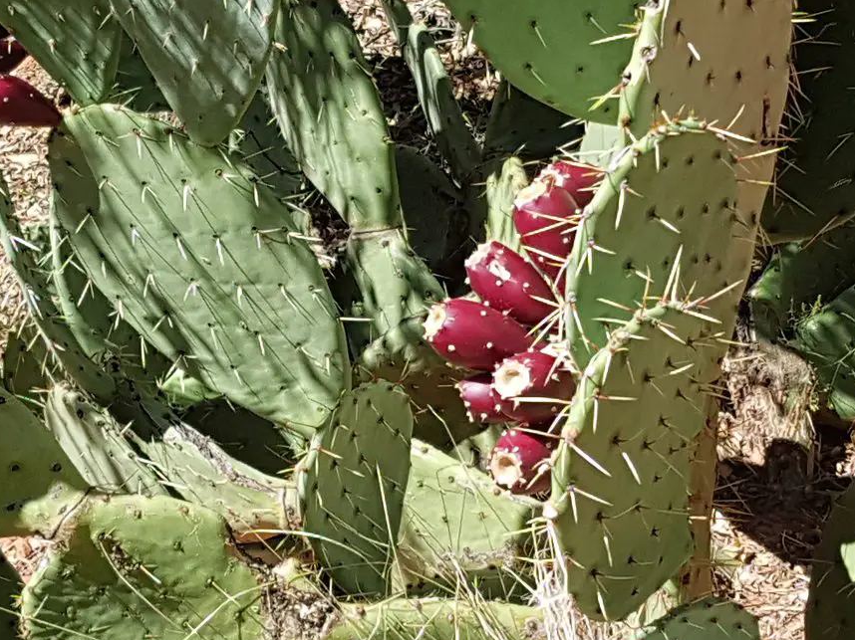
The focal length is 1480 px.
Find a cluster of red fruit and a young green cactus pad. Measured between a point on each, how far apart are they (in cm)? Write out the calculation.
Cluster of red fruit: at (517, 328), depth ≈ 84.4 cm
Young green cactus pad: at (201, 264), depth ≈ 91.9 cm
Difference in the image plane ≈ 19.5 cm
Depth difference = 91.9 - 84.4 = 7.5 cm
Total distance = √(difference in the image plane² + depth difference²) = √(19.5² + 7.5²) = 20.9 cm
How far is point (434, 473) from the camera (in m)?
1.026
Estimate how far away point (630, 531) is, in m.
0.789
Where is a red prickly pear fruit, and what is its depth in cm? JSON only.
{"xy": [545, 223], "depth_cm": 83.1}
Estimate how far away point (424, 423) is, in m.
1.125
